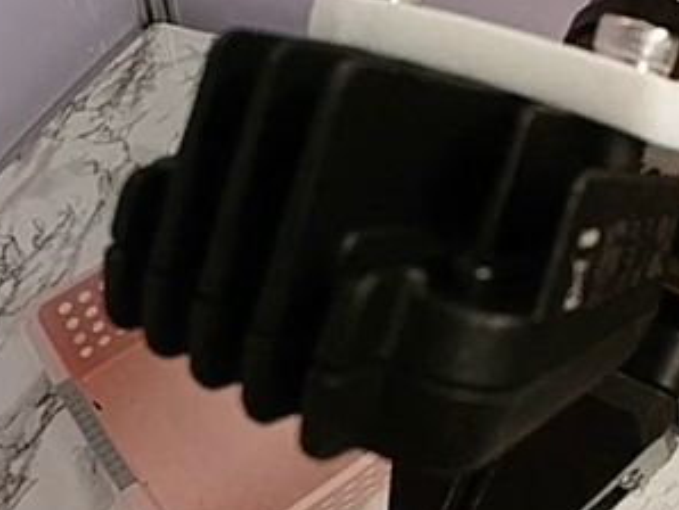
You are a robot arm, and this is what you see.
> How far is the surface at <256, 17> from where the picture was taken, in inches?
31.7 inches
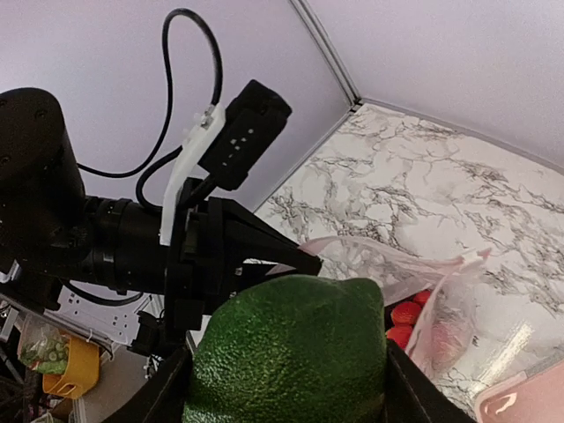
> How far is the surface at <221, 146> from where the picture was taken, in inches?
5.5 inches
